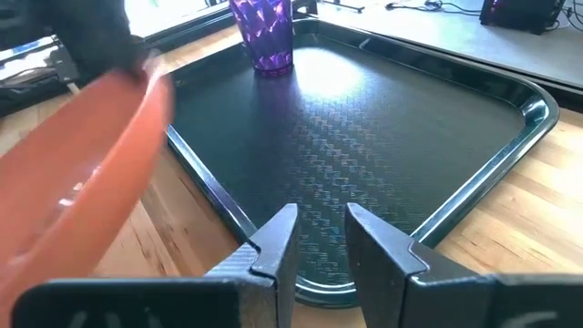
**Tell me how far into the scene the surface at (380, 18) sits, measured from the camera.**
280.3 cm

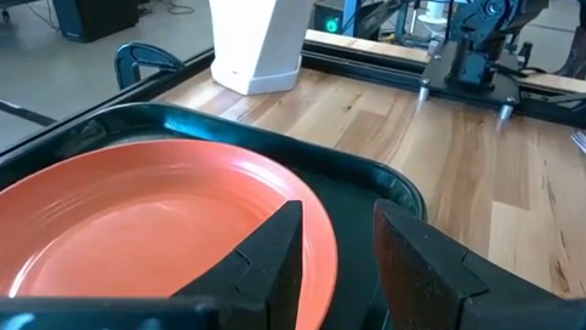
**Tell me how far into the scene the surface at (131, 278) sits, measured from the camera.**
27.1 cm

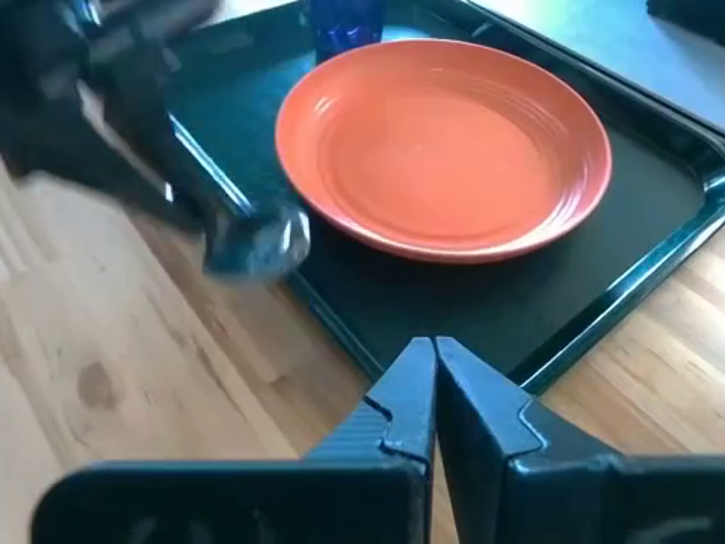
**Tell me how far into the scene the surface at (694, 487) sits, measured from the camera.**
3.3 cm

